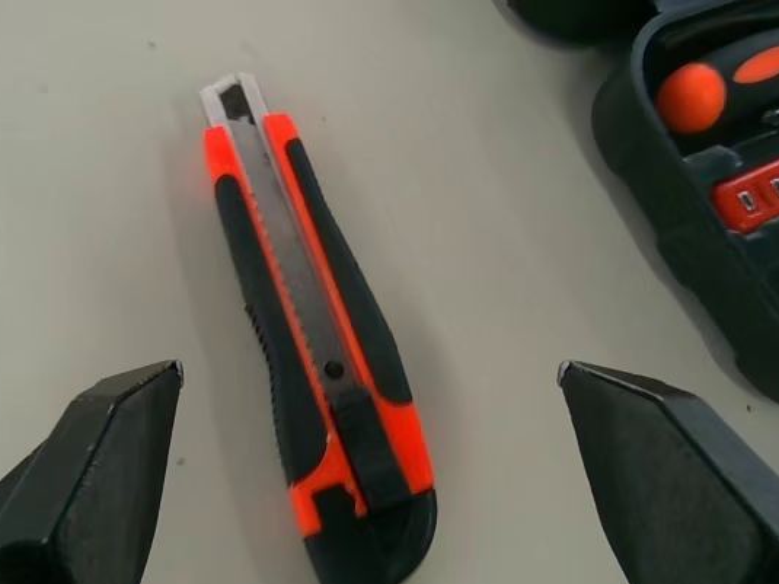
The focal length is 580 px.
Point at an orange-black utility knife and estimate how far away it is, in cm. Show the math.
Position in the image: (348, 428)
Opposite edges: (262, 345), (381, 316)
Size in pixels = sqrt((381 - 262)^2 + (345 - 316)^2) = 122 px
Actual size ≈ 3.4 cm
Depth = focal length * actual size / size in pixels = 580 * 3.4 / 122 = 16.2 cm
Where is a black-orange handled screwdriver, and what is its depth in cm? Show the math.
Position in the image: (743, 79)
Opposite edges: (717, 50), (744, 116)
Size in pixels = sqrt((744 - 717)^2 + (116 - 50)^2) = 71 px
Actual size ≈ 2.3 cm
Depth = focal length * actual size / size in pixels = 580 * 2.3 / 71 = 18.8 cm
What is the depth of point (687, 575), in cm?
6.9
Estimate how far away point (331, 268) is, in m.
0.162
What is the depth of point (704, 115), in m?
0.183
